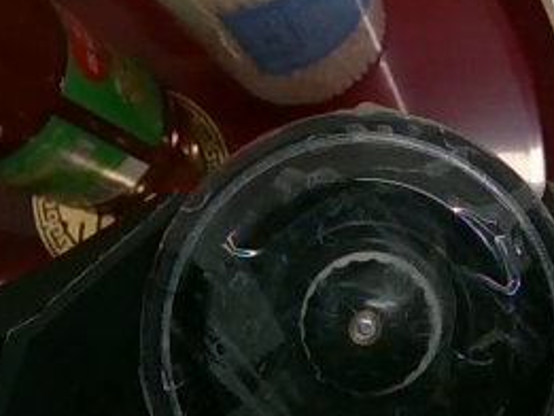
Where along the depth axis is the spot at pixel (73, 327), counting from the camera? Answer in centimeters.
I'd say 10 centimeters.
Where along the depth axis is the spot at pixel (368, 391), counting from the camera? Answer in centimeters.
I'd say 11 centimeters.
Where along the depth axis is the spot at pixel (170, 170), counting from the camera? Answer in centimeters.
I'd say 29 centimeters.
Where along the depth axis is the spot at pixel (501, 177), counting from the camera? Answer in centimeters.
I'd say 11 centimeters.
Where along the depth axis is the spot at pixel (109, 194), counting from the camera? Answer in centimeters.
I'd say 27 centimeters.
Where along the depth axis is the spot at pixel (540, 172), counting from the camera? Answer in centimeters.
I'd say 26 centimeters.
